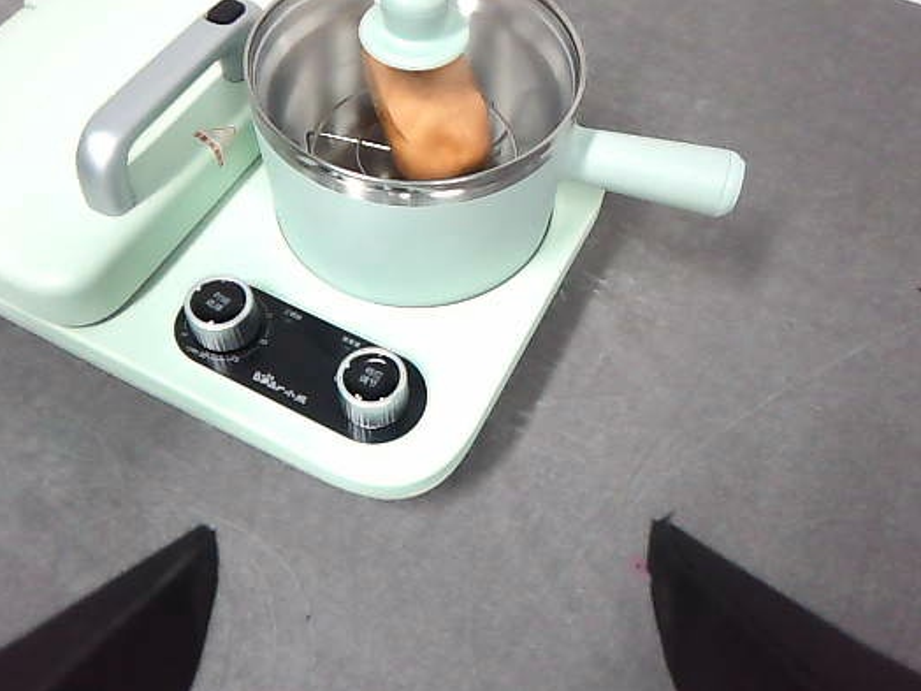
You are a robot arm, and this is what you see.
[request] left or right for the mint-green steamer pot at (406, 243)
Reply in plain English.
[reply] Relative to my fingers, the mint-green steamer pot is on my left.
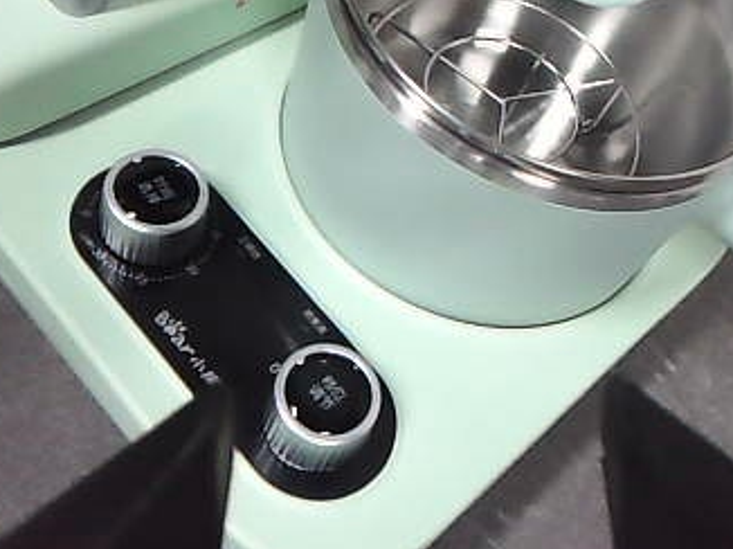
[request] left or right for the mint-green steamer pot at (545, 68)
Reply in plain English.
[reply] Relative to my fingers, the mint-green steamer pot at (545, 68) is on my right.
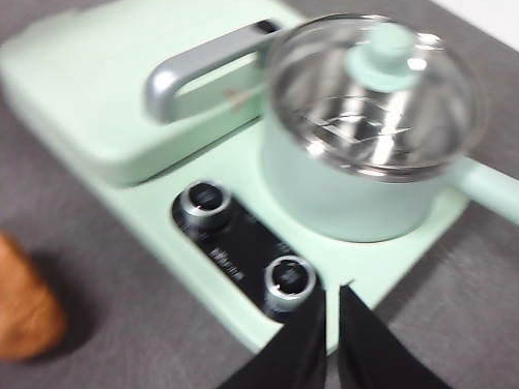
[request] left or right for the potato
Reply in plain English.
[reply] Relative to my fingers, the potato is on my left.
